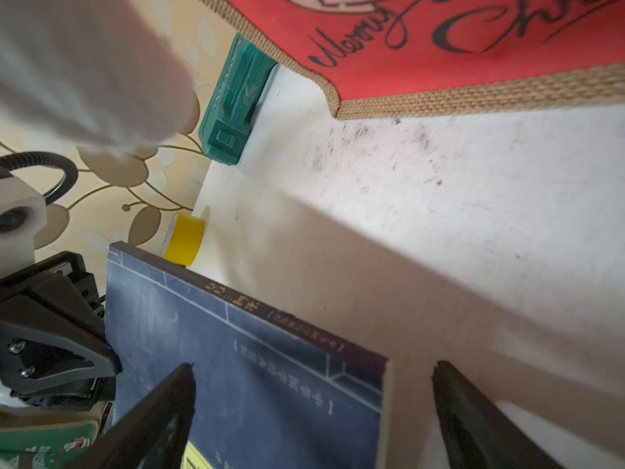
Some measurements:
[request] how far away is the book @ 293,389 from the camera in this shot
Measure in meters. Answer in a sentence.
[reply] Its depth is about 0.090 m.
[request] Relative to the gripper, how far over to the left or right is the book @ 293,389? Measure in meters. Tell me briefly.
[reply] For the book @ 293,389: 0.006 m to the left.
